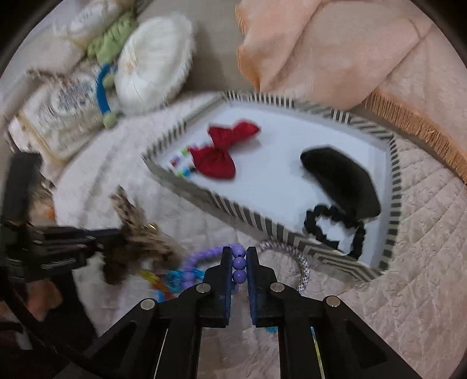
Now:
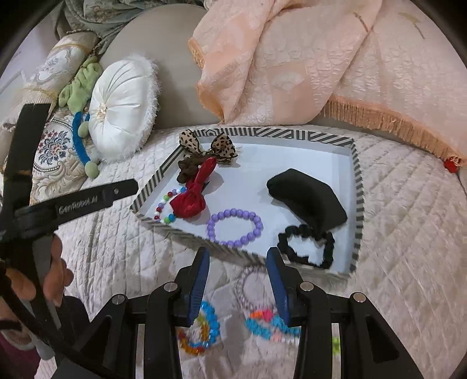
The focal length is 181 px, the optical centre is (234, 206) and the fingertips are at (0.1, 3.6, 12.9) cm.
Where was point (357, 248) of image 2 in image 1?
[391, 245]
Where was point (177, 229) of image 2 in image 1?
[192, 183]
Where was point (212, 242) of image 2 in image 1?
[231, 204]
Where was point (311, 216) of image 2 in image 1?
[346, 198]
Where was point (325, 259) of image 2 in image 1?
[354, 250]
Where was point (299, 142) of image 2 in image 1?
[337, 124]
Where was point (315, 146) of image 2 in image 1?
[353, 133]
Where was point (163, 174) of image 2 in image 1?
[186, 130]
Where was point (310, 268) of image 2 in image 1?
[341, 254]
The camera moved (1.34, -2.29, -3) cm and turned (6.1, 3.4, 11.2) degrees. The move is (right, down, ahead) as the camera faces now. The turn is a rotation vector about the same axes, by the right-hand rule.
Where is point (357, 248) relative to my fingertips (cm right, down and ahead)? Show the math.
Same point in image 1: (391, 245)
Lens distortion: too large to triangulate
Depth ≈ 14.6 cm
Right of the camera ≈ 12.3 cm
Down from the camera ≈ 4.2 cm
From the fingertips = (right, down, depth) − fingertips = (12.3, 4.2, 14.6) − (0.1, 3.6, 12.9) = (12.2, 0.6, 1.7) cm
Would the fingertips close on that exact spot? no
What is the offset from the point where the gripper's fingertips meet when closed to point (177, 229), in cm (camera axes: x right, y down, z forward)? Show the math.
Same point in image 1: (192, 183)
Lens distortion: too large to triangulate
Depth ≈ 21.5 cm
Right of the camera ≈ -7.0 cm
Down from the camera ≈ 2.8 cm
From the fingertips = (right, down, depth) − fingertips = (-7.0, 2.8, 21.5) − (0.1, 3.6, 12.9) = (-7.1, -0.8, 8.6) cm
Would the fingertips close on that exact spot? no
